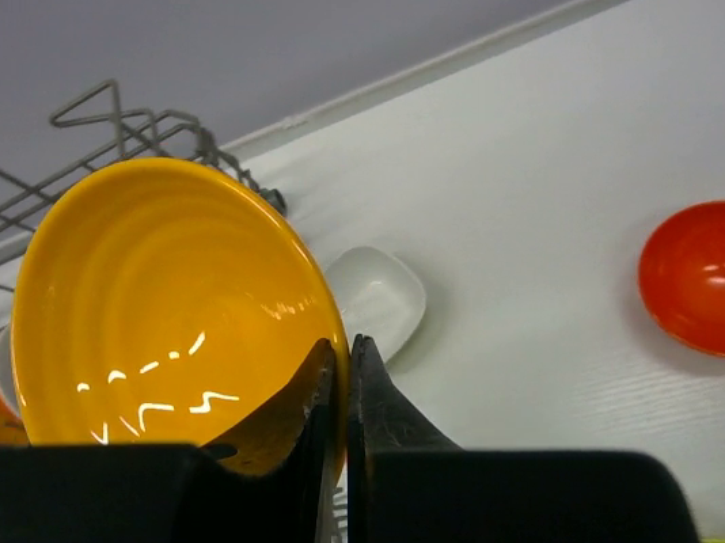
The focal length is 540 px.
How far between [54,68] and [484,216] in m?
0.41

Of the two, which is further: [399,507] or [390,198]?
[390,198]

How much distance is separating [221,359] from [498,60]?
0.47 meters

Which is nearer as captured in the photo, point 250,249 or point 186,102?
point 250,249

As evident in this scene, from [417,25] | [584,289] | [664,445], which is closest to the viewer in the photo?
[664,445]

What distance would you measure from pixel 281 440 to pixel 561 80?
0.52 m

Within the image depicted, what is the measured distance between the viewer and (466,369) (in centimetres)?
45.4

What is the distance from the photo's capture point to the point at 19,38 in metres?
0.46

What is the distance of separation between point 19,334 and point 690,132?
49.7cm

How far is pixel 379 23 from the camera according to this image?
1.697ft

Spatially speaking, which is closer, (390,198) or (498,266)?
(498,266)

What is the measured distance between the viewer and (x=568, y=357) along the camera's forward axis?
0.43 meters

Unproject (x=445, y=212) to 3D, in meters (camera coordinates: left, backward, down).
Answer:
(-0.079, -0.506, -0.055)

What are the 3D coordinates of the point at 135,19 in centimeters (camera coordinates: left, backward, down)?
(19.5, -46.1, -21.6)

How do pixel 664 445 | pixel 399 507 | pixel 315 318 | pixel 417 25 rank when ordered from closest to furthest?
pixel 399 507 < pixel 315 318 < pixel 664 445 < pixel 417 25

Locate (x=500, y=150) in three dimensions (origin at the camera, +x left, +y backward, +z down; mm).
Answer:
(-130, -507, -115)

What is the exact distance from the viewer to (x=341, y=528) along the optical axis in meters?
0.05

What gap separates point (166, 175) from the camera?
156 millimetres

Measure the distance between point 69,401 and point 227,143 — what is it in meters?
0.48

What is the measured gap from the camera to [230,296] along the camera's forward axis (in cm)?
18.2

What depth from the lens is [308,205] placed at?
0.56 m

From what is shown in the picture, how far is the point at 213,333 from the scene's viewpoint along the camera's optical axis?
185 millimetres

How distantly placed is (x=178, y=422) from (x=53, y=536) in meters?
0.17
